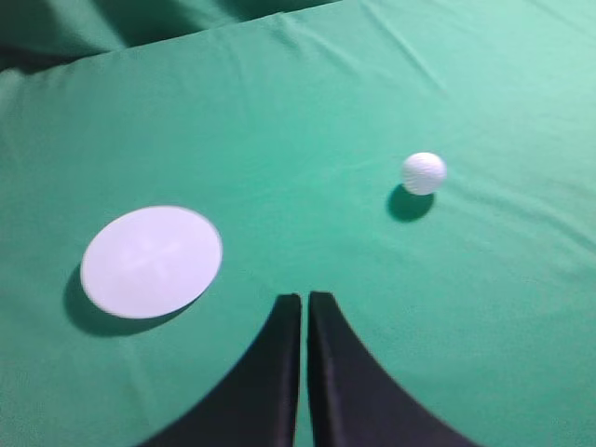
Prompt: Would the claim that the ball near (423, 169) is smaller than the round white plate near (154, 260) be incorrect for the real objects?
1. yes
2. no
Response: 2

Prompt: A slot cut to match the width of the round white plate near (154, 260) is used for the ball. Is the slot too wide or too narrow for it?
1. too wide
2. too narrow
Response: 1

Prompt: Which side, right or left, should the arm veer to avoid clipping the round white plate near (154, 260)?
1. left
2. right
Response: 2

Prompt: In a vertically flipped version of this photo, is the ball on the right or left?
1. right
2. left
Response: 1

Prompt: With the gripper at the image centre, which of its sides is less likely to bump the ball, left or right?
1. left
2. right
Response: 1

